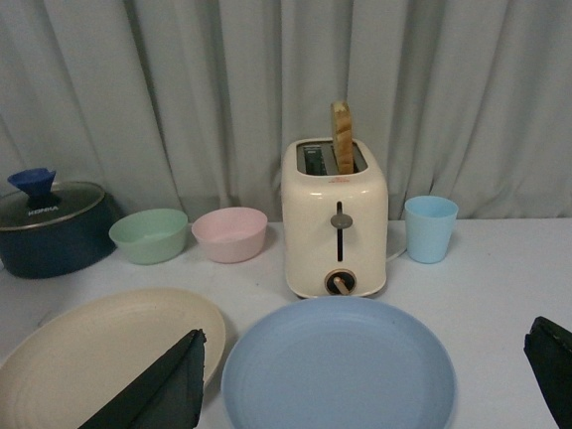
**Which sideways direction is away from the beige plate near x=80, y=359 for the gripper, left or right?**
right

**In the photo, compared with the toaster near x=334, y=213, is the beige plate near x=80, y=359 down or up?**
down

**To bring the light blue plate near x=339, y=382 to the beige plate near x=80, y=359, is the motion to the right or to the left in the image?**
left

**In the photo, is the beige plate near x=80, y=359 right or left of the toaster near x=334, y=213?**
left

